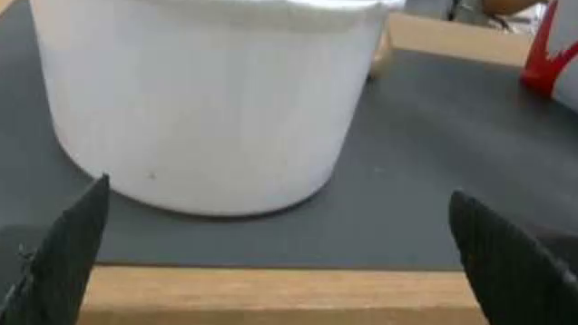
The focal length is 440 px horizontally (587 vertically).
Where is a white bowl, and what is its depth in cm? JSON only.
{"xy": [206, 49], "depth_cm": 19.5}
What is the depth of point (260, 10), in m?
0.188
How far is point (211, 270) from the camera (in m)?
0.229
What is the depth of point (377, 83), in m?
0.478
